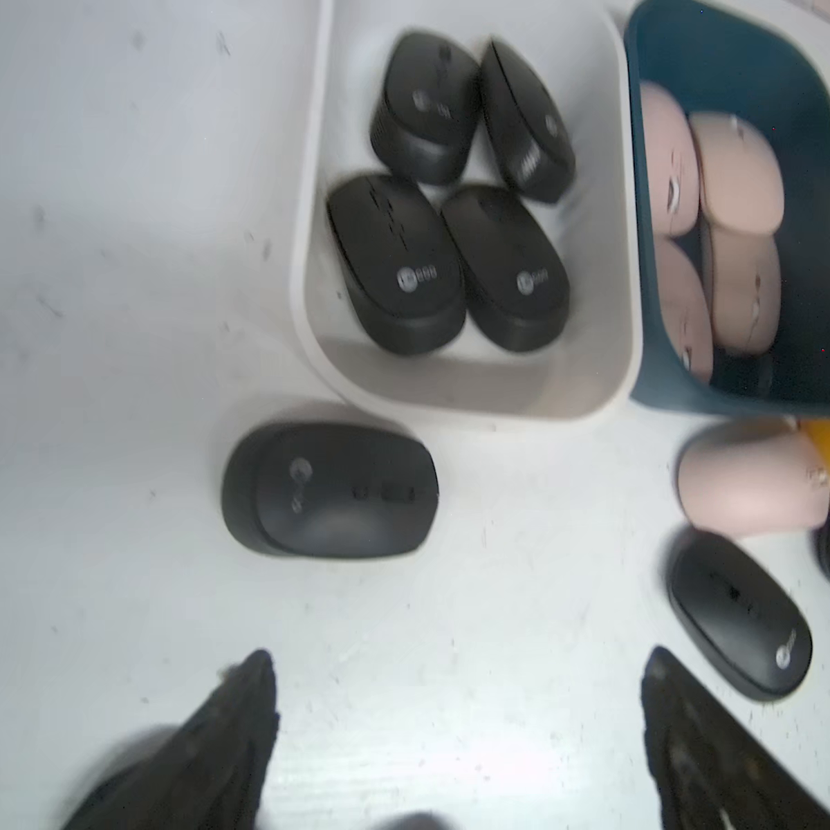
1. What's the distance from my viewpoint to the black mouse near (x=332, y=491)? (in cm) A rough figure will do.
Close to 20 cm.
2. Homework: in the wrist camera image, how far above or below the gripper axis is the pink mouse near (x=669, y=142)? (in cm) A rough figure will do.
Looks like 9 cm up.
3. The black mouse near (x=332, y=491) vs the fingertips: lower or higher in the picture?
The black mouse near (x=332, y=491) is higher in the picture.
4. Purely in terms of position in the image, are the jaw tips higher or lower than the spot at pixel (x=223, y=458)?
The jaw tips are lower in the image.
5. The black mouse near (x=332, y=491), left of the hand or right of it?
Should be left.
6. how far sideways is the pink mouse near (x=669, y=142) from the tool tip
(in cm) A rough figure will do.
About 14 cm to the right.
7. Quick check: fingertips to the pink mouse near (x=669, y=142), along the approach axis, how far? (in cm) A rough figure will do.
27 cm more.
